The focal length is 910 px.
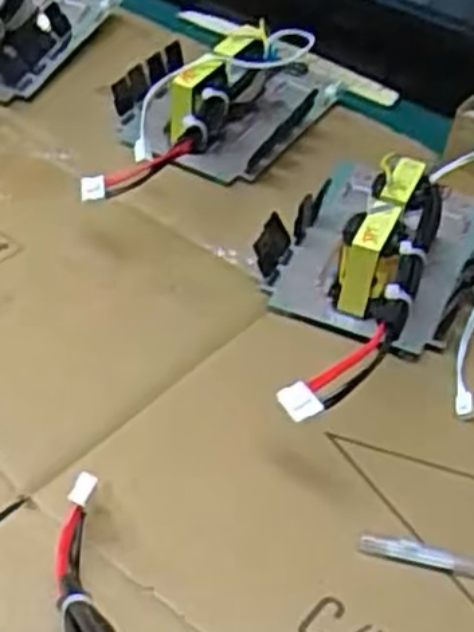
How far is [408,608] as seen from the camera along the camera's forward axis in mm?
393

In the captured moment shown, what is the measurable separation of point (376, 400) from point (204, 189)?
208mm

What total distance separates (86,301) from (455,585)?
0.26 meters

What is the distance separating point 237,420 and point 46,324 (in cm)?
12.6

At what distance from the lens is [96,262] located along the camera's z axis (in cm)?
55.0

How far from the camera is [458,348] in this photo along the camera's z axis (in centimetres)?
51.8

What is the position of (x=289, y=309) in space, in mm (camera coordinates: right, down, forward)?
(30, -3, 539)

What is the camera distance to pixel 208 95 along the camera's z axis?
0.60 meters

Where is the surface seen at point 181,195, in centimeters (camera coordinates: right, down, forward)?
(-3.7, -7.8, 60.8)

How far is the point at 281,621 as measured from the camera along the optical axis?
38.1cm

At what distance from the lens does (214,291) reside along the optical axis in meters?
0.55

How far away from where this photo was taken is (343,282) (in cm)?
52.1

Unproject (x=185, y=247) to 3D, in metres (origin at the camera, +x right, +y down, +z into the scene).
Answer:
(-0.032, -0.042, 0.575)

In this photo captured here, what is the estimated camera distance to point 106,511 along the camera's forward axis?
416 millimetres

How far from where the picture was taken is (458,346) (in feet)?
1.70

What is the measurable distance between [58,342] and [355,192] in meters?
0.24
